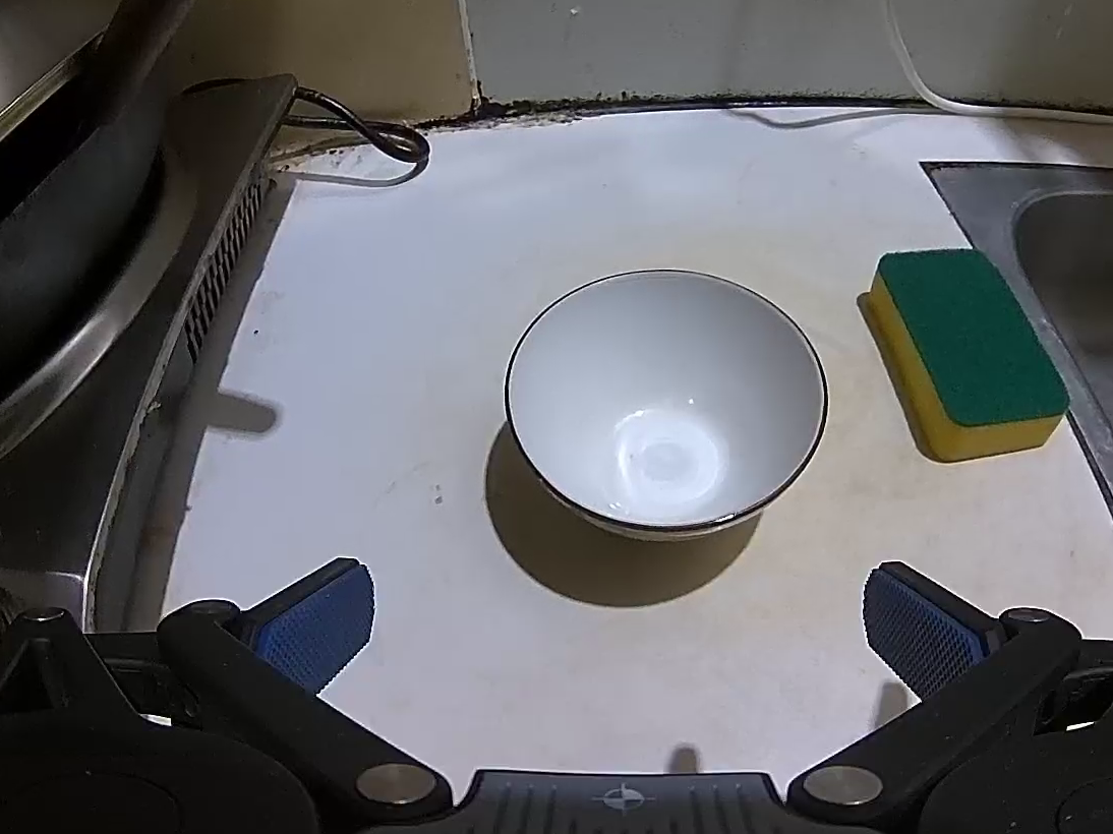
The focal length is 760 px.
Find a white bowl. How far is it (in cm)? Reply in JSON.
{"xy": [667, 401], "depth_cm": 32.1}
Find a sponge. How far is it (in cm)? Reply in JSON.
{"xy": [984, 392], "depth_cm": 30.5}
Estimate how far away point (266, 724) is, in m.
0.068
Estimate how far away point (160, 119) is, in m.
0.283
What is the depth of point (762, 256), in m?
0.400
